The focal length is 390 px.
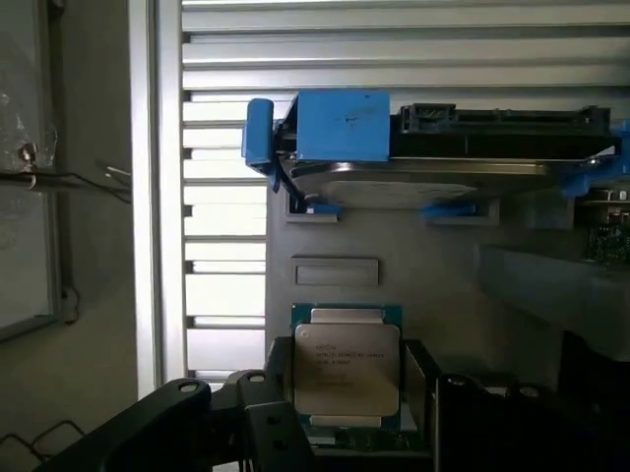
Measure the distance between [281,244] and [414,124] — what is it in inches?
6.46

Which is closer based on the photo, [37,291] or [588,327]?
[588,327]

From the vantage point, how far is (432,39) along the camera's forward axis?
0.26m

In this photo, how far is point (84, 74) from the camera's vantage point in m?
1.07

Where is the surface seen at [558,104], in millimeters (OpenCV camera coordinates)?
(165, -92, 258)

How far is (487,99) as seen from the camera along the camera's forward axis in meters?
0.26

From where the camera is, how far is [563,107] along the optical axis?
25.8 cm

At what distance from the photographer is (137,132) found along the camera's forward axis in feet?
0.89

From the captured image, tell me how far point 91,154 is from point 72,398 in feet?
2.38

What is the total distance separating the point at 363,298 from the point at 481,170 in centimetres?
15.7

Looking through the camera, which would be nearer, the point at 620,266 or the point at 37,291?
the point at 620,266

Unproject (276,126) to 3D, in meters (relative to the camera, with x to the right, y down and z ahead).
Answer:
(-0.011, -0.034, 0.116)

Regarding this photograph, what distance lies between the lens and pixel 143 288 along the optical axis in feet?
0.91

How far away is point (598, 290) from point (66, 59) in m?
1.34

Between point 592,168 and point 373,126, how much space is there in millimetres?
72

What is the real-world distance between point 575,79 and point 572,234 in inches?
4.12

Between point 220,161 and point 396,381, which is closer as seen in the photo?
point 396,381

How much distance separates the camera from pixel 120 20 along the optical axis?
1.06 m

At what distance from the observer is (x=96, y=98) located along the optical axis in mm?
1075

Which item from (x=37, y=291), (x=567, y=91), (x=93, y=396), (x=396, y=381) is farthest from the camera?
(x=93, y=396)

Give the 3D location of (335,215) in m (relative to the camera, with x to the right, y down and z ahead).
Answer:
(0.012, -0.014, 0.227)

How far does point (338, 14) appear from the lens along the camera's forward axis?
26.2 cm

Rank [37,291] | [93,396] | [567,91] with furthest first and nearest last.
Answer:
[93,396]
[37,291]
[567,91]
